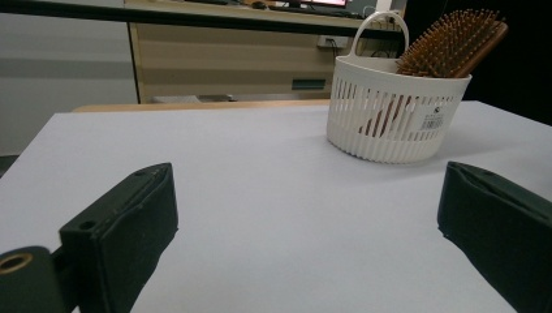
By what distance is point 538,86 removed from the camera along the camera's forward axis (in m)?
0.963

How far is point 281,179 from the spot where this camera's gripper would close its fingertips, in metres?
0.165

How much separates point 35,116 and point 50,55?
269 mm

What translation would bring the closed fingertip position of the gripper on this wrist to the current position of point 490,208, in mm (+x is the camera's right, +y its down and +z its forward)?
(45, 6, -41)

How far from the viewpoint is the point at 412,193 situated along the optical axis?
0.275 metres

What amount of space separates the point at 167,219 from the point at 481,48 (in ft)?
1.282

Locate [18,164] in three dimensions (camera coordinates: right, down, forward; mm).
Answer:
(-237, 8, 258)

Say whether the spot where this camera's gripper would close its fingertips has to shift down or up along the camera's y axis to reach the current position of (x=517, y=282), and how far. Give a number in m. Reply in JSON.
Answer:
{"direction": "down", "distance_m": 0.023}

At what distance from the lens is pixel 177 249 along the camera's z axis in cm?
18.8

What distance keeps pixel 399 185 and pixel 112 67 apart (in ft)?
4.319

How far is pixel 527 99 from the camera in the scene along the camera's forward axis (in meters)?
0.996

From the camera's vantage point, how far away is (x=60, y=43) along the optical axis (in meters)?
1.108

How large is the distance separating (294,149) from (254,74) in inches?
49.18

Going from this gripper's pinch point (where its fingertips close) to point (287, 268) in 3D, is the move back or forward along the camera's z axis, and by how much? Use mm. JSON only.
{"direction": "forward", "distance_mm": 69}

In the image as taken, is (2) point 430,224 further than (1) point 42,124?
No

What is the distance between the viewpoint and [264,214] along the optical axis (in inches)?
8.97

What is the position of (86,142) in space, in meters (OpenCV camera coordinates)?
(-0.208, -0.015, 0.307)

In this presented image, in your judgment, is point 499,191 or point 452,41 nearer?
point 499,191

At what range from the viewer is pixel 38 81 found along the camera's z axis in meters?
1.130

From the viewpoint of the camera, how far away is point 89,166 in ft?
0.877

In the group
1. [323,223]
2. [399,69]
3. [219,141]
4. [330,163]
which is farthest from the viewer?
[399,69]

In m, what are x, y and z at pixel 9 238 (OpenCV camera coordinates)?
(-0.175, 0.053, 0.184)

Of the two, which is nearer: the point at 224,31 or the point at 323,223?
the point at 323,223

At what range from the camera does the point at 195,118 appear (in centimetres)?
40.0

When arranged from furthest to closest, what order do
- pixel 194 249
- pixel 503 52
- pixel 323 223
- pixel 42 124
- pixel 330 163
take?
pixel 42 124 → pixel 503 52 → pixel 330 163 → pixel 323 223 → pixel 194 249

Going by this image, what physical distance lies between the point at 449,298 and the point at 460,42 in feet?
0.985

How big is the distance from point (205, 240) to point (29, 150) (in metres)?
0.226
